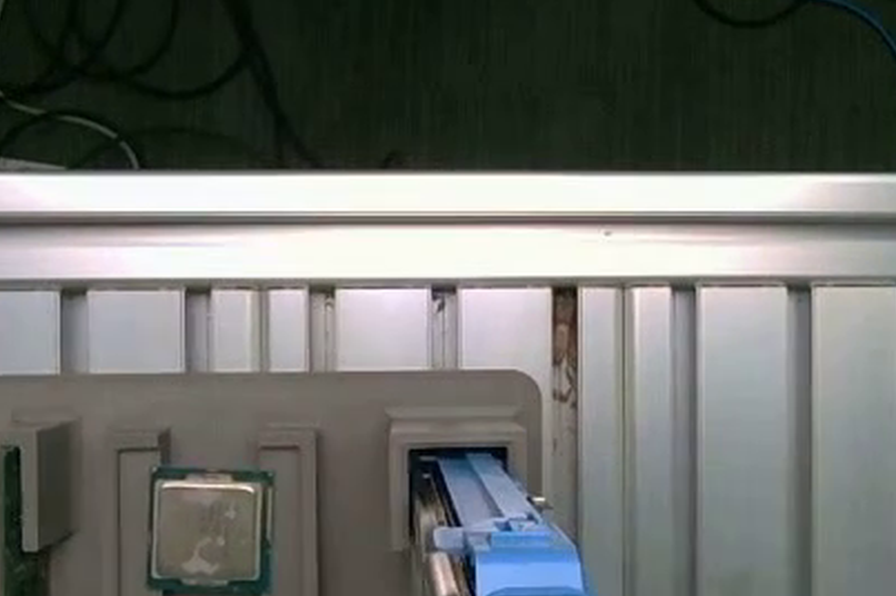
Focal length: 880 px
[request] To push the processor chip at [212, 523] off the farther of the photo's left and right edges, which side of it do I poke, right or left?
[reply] left
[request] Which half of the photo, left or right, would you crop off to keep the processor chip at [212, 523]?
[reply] right
